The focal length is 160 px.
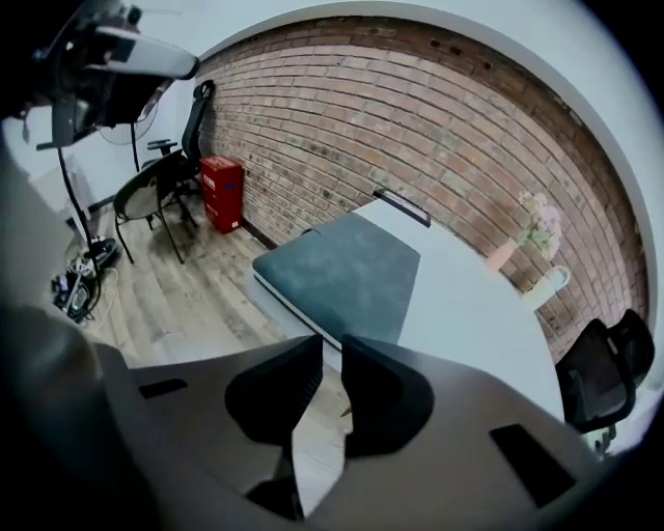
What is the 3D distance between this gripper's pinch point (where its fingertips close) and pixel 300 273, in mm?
63

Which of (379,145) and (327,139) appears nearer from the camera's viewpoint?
(379,145)

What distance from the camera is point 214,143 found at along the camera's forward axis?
37.82 inches

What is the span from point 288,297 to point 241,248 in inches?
45.30

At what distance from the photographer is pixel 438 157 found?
1.368 feet

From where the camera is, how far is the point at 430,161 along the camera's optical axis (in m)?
0.438

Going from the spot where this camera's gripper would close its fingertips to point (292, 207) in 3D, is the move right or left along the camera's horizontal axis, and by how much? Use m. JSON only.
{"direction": "left", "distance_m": 0.229}

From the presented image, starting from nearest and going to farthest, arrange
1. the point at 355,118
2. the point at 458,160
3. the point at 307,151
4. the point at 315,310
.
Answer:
the point at 315,310 < the point at 458,160 < the point at 355,118 < the point at 307,151

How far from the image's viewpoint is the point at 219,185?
2.756ft

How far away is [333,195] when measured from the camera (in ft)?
2.285

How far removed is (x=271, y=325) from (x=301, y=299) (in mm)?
792

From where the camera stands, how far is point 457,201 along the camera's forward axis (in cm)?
45.1

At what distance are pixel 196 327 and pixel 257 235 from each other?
765 mm

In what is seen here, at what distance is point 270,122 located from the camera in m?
0.653

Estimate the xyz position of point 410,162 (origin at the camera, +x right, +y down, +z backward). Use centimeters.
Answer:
(27.6, -35.3, -47.4)

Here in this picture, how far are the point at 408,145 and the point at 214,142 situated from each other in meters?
1.501

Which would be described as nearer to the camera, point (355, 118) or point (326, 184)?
point (355, 118)

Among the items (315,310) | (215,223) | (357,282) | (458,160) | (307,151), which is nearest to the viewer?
(315,310)

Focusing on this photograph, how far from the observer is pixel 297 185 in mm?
768

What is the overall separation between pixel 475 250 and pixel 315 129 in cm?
83.3

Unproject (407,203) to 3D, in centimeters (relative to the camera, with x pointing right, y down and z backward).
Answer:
(25.8, -20.0, -50.1)

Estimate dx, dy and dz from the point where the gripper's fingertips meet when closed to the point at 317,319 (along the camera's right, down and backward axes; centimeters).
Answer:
(-0.6, -0.4, -1.8)

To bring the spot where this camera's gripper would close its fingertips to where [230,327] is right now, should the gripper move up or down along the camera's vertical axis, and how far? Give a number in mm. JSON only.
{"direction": "down", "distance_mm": 295}

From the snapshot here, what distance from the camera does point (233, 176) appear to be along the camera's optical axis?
2.923 feet

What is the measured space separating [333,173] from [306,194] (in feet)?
0.625

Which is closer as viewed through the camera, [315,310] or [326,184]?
[315,310]

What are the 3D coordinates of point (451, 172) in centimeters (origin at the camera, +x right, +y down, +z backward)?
(40.4, -30.2, -41.7)
